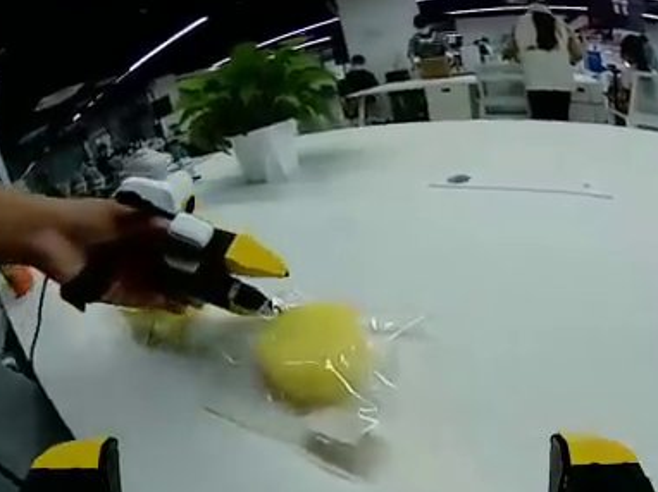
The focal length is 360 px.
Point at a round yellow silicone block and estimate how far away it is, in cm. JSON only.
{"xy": [316, 356], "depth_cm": 23.6}
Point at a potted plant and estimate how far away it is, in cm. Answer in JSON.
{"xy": [247, 104], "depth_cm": 67.7}
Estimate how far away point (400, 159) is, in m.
0.735
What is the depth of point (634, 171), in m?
0.462
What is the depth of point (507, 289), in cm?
30.4
